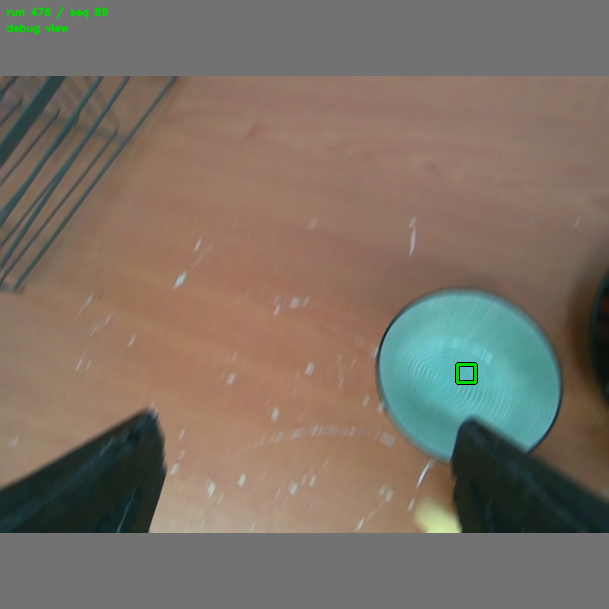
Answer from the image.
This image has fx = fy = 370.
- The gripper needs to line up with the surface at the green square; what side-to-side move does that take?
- right: 11.8 centimetres
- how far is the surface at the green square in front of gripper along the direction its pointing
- 15.3 centimetres
